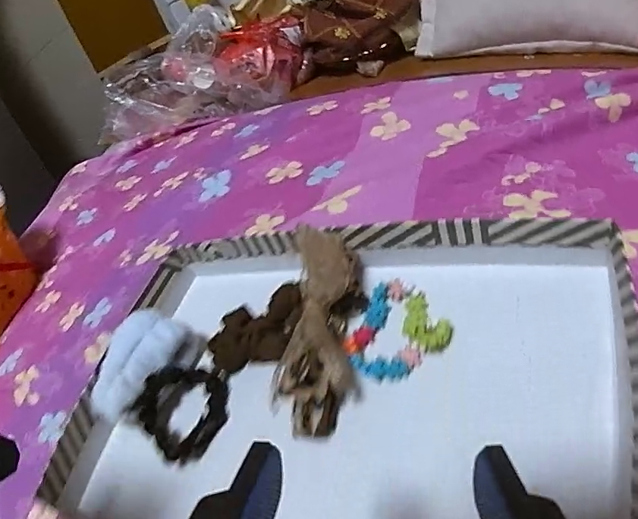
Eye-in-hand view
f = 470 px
what is distance of the surface at (x=543, y=492) to the camera
I need it in mm. Answer: Approximately 167 millimeters.
Looking at this photo, what's the depth of the surface at (x=460, y=209) in mm? Answer: Its depth is about 336 millimeters.
From where the camera is, is the surface at (x=589, y=300) the more distant one compared to the surface at (x=75, y=73)? Answer: no
Distance from the surface at (x=460, y=209) to the surface at (x=589, y=300) in mm? Answer: Somewhere around 129 millimeters.
Let me know the depth of the surface at (x=73, y=48). I need it in mm. Answer: Approximately 1236 millimeters.
